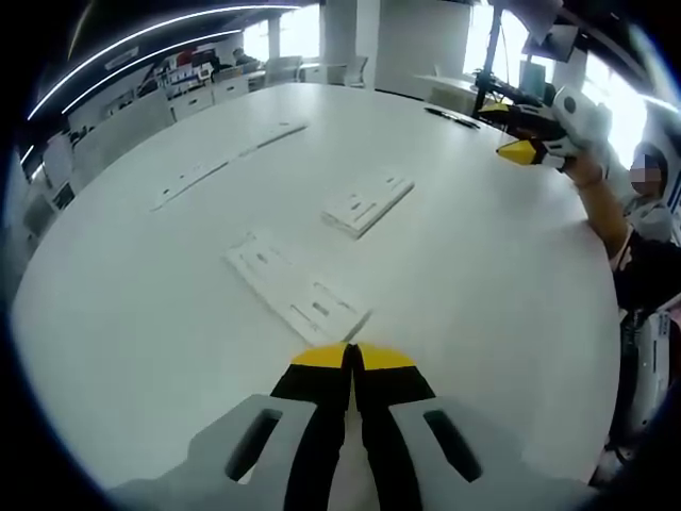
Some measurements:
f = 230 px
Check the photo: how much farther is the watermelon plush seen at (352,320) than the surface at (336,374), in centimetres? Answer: No watermelon plush visible
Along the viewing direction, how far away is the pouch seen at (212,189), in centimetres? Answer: Not in view
What distance is there between the desk seen at (479,266) and the surface at (275,369), in centimetres? Answer: 17.1
